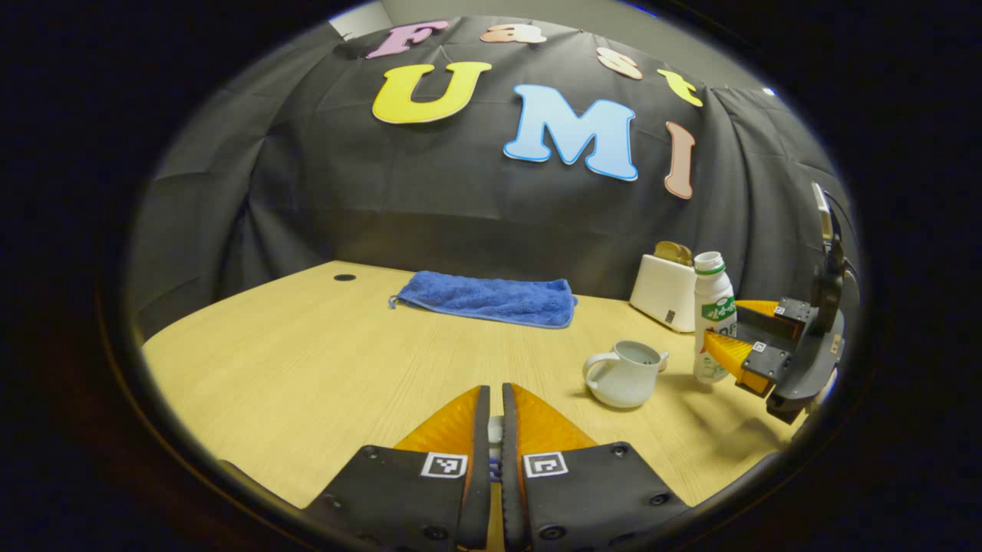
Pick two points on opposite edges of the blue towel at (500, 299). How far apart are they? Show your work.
Physical size ~ 37.2 cm
Edge pixels: (398, 294), (574, 304)
Size in pixels = sqrt((574 - 398)**2 + (304 - 294)**2) = 176 px
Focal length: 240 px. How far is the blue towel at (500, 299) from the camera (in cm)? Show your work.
Depth = focal length * physical size / size in pixels = 240 * 37.2 / 176 = 50.7 cm
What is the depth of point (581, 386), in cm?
27.0
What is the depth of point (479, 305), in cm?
47.8
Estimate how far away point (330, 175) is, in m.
0.564
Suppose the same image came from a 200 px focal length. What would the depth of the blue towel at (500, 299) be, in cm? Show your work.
Depth = focal length * physical size / size in pixels = 200 * 37.2 / 176 = 42.3 cm
